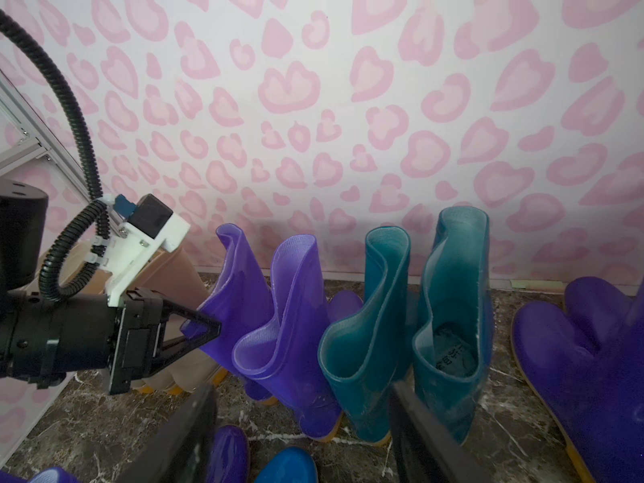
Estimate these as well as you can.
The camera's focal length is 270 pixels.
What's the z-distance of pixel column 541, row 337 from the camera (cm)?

Maybe 40.3 centimeters.

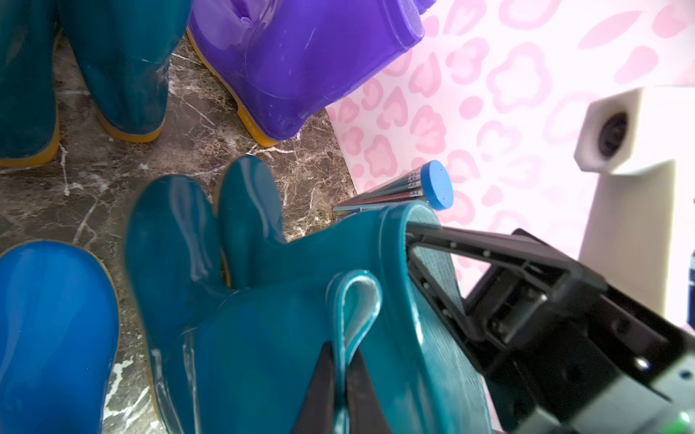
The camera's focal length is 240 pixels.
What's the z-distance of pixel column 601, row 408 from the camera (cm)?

Maybe 8.7 centimeters.

